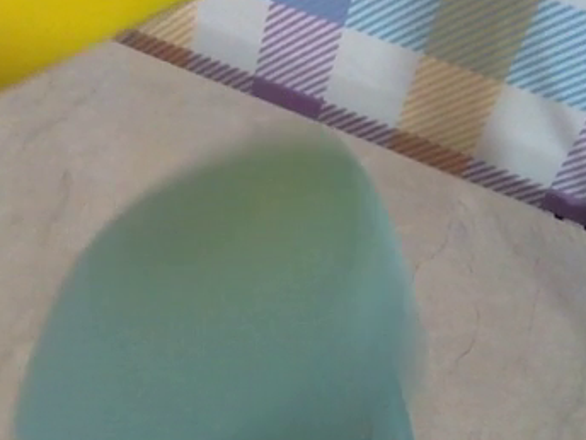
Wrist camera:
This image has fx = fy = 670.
distance camera the point at (474,74)
No need to be exact.
0.71 meters.
Guess how far the point at (513,430) is from the lens. No need to be exact.
0.44 meters.
What's the camera's distance to the point at (518,145)? No need to be exact.
0.73 meters.
Is the point at (155,154) in front of the point at (472,65), as seen from the camera?
Yes.
Which is nearer to the camera, would you say: the point at (459,272) or the point at (206,393)?
The point at (206,393).
Estimate the distance that separates the point at (518,145) and the point at (155,154). No need to be exact.
0.38 meters.
What is the Euclidean distance between the point at (206,393) and the point at (474,74)? No need to be exact.
0.69 meters.
